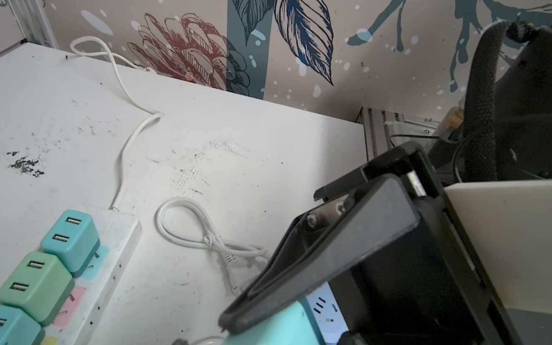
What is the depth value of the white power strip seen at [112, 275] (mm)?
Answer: approx. 270mm
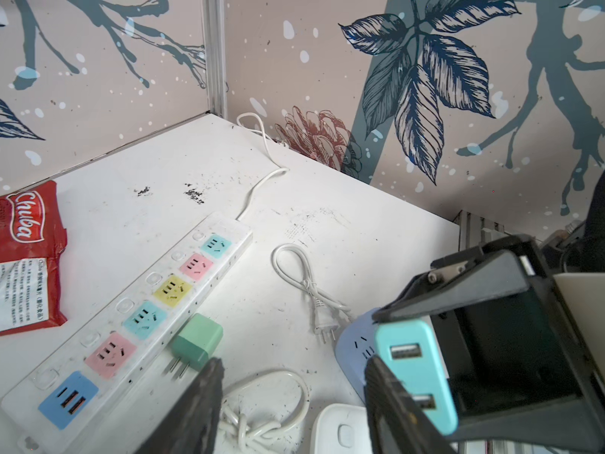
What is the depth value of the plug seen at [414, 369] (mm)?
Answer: approx. 110mm
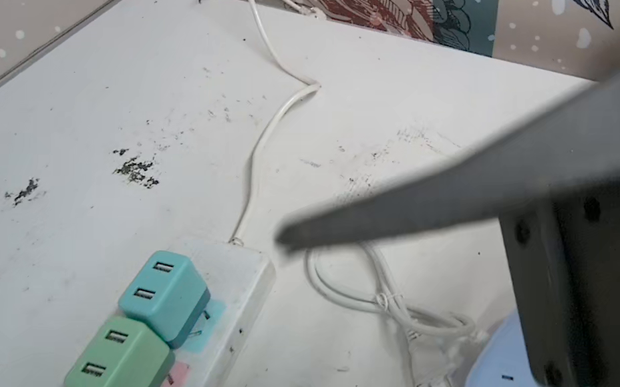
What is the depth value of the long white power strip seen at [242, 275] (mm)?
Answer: approx. 359mm
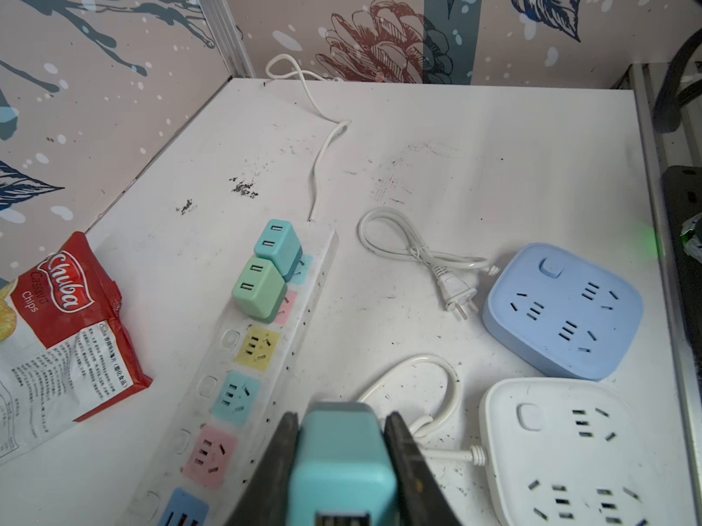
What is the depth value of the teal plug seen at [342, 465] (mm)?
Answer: approx. 70mm
